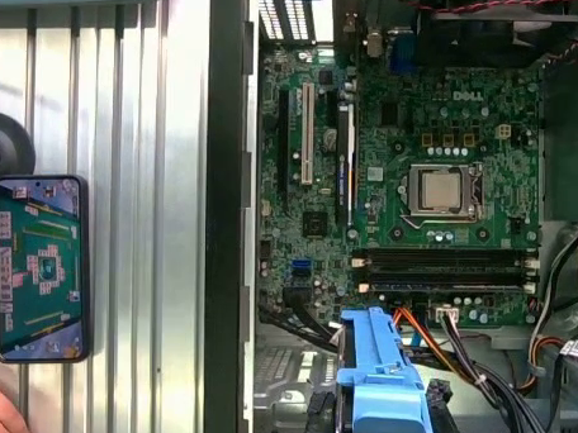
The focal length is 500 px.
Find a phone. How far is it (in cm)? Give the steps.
Location: (41, 210)
Edge pixels: (40, 176), (44, 361)
Size in pixels = √((44 − 40)² + (361 − 176)²) = 185 px
Physical size ≈ 16.3 cm
Distance from the camera = focal length × physical size ÷ size in pixels = 500 × 16.3 ÷ 185 = 44.1 cm
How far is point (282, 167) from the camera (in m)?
0.432
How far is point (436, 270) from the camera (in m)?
0.430
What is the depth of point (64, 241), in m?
0.436
